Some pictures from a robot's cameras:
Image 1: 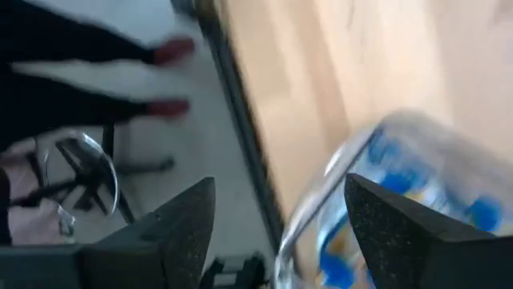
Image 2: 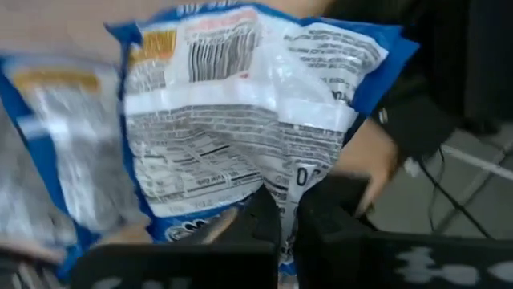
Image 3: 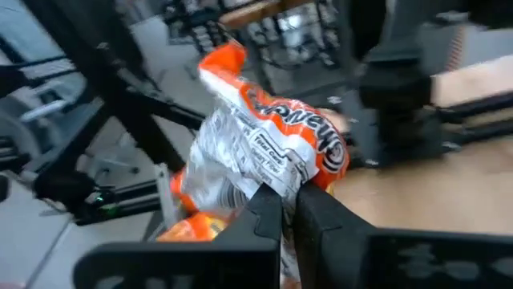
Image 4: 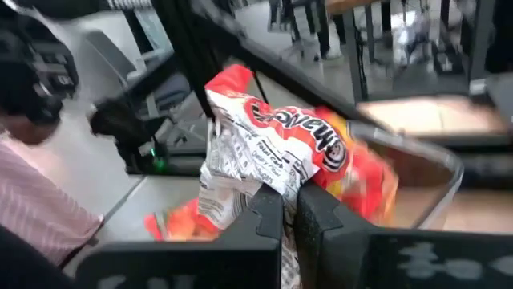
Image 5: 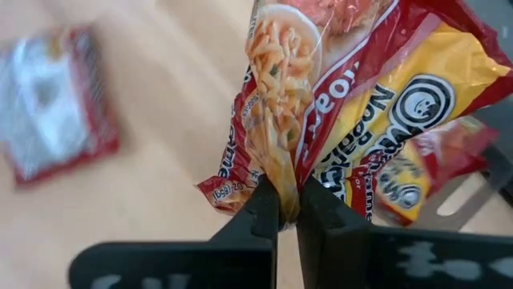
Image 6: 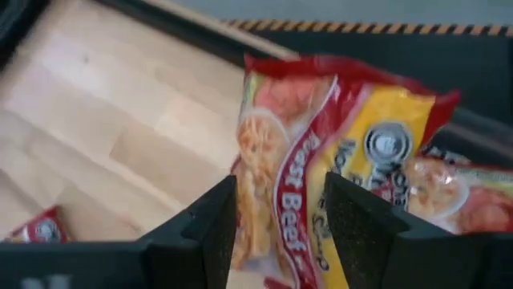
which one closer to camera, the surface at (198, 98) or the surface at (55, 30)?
I'd say the surface at (198, 98).
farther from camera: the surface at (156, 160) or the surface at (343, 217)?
the surface at (156, 160)
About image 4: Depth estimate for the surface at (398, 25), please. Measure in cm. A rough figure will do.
The depth is 247 centimeters.
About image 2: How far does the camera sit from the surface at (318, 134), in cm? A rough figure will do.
Around 8 centimeters.
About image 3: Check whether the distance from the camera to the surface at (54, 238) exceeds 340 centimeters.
nope
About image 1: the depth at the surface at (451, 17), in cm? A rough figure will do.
I'd say 23 centimeters.
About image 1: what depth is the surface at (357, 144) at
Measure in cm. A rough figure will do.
Roughly 28 centimeters.
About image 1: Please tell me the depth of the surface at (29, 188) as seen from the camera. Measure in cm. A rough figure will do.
Depth: 127 centimeters.
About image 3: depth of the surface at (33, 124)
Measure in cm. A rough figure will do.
Its depth is about 161 centimeters.
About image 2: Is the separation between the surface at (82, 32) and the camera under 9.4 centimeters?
nope
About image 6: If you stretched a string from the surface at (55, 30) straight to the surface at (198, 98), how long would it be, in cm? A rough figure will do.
Roughly 21 centimeters.
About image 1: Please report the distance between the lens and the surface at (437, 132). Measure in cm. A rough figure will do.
Maybe 25 centimeters.
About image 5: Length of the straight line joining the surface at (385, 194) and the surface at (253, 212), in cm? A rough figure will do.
Around 19 centimeters.
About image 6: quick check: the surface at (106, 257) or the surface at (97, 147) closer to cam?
The nearer one is the surface at (106, 257).
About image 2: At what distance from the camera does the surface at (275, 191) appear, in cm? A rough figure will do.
It's roughly 8 centimeters from the lens.
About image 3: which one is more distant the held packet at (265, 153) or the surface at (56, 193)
The surface at (56, 193) is the farther one.
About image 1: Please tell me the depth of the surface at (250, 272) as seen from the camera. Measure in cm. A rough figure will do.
That's 45 centimeters.
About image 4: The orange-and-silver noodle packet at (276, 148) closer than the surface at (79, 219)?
yep
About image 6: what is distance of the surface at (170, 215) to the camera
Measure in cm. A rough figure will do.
The depth is 25 centimeters.
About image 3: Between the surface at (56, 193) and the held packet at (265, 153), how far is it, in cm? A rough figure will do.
My estimate is 51 centimeters.
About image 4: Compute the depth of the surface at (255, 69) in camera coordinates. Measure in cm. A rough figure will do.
The camera is 27 centimeters from the surface at (255, 69).
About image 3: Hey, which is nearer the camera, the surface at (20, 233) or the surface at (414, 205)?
Looks like the surface at (414, 205).
